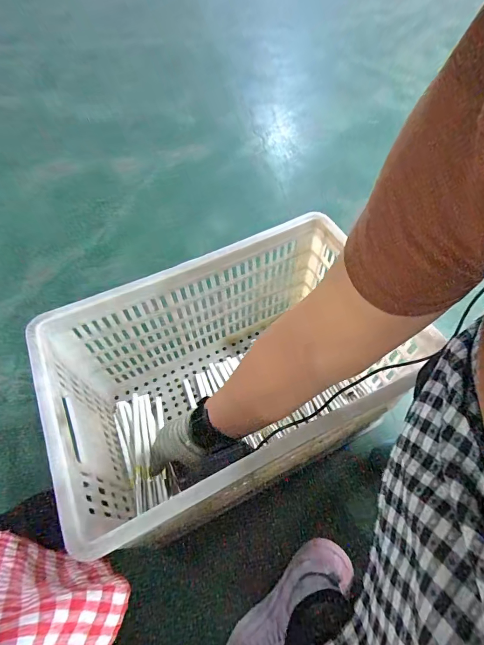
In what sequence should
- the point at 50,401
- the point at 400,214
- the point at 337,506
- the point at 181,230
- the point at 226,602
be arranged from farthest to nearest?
the point at 181,230
the point at 337,506
the point at 226,602
the point at 50,401
the point at 400,214

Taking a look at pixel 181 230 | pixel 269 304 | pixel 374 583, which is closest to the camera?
pixel 374 583

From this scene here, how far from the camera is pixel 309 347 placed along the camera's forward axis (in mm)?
332

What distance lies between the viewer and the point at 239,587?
1.669 ft

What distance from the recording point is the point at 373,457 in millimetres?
595

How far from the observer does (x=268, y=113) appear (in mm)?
1186

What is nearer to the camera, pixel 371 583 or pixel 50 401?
pixel 371 583

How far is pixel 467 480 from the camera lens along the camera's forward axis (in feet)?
0.800

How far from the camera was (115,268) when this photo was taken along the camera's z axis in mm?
938

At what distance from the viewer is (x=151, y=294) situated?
509 mm

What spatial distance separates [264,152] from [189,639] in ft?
3.867

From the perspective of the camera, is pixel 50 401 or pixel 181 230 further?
pixel 181 230

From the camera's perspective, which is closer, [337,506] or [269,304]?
[337,506]

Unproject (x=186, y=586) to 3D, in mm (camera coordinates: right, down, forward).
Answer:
(-81, 385, 505)

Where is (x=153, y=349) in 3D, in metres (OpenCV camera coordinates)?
(-0.162, 0.050, 0.633)

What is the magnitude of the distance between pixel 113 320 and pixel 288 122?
969 mm

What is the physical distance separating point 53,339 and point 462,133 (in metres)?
0.505

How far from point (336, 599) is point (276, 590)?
0.089m

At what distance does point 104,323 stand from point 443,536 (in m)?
0.459

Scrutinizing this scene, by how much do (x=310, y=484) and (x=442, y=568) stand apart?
0.379m

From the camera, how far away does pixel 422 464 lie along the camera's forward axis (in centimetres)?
28.9

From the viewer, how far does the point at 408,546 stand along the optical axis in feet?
0.879

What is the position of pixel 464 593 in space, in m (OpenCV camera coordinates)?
(0.141, 0.172, 0.219)
